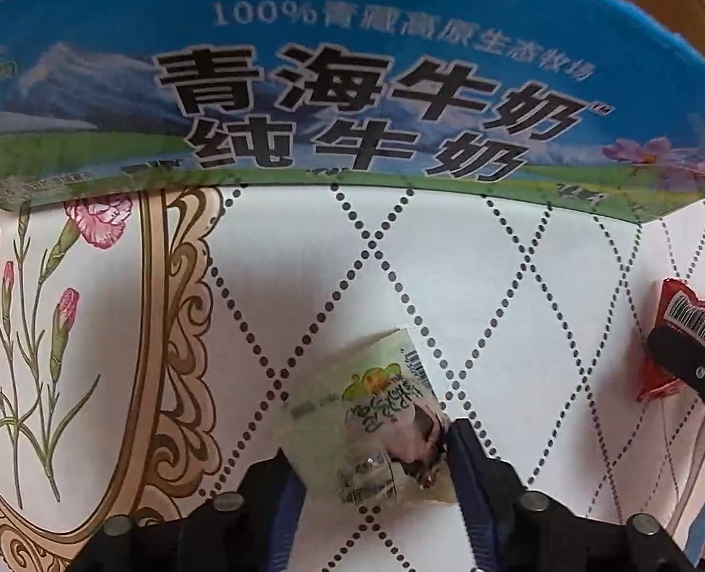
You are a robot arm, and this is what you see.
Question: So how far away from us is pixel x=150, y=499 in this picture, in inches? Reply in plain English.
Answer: The distance between the lens and pixel x=150, y=499 is 4.7 in.

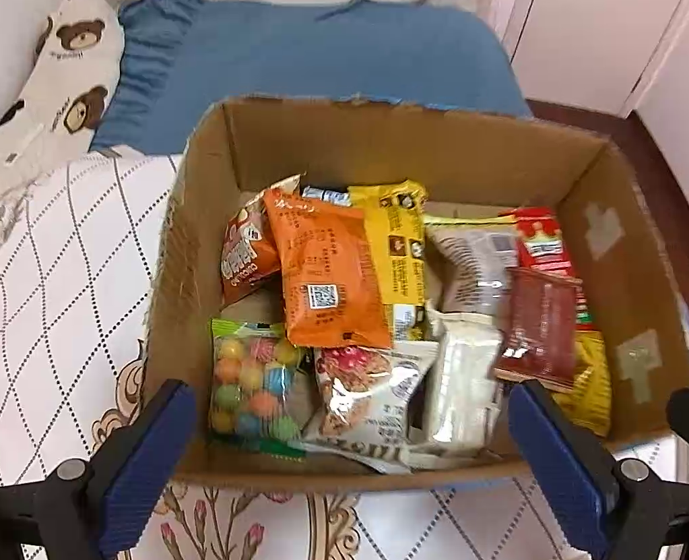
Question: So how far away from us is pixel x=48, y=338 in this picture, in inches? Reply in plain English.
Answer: The distance between the lens and pixel x=48, y=338 is 10.0 in.

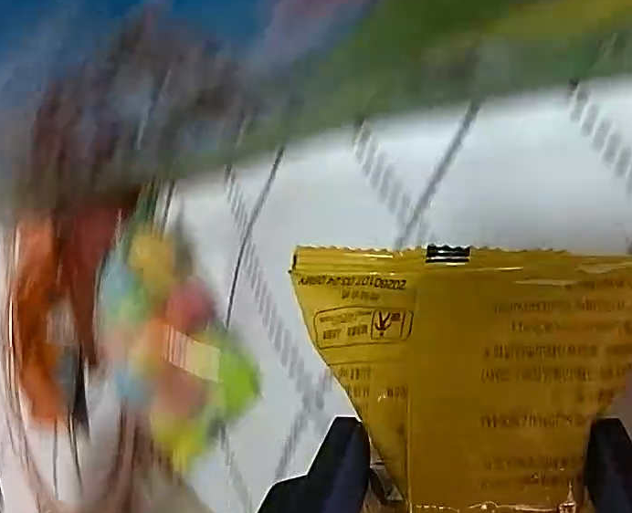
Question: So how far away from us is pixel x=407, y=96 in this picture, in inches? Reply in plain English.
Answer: The distance between the lens and pixel x=407, y=96 is 5.6 in.

